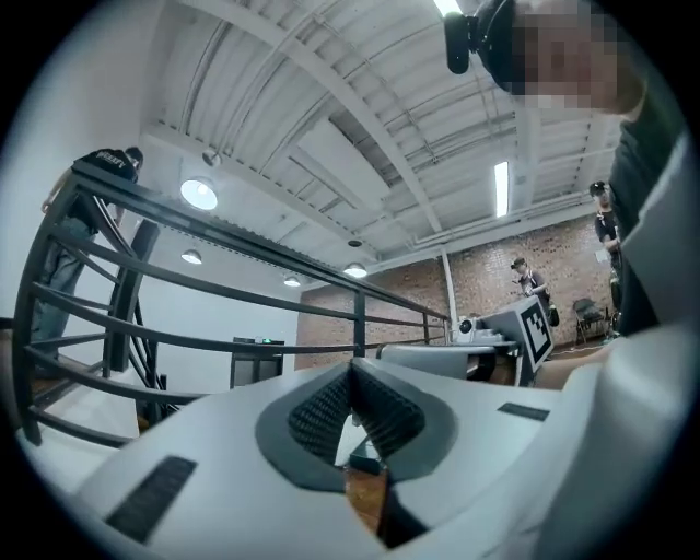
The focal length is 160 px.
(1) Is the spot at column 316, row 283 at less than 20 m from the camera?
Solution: Yes
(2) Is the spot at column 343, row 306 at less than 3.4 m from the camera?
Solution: No
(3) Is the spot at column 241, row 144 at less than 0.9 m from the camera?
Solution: No
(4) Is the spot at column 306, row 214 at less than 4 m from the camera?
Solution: Yes
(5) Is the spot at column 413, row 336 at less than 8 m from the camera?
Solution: Yes
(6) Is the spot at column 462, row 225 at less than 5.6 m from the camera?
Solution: Yes
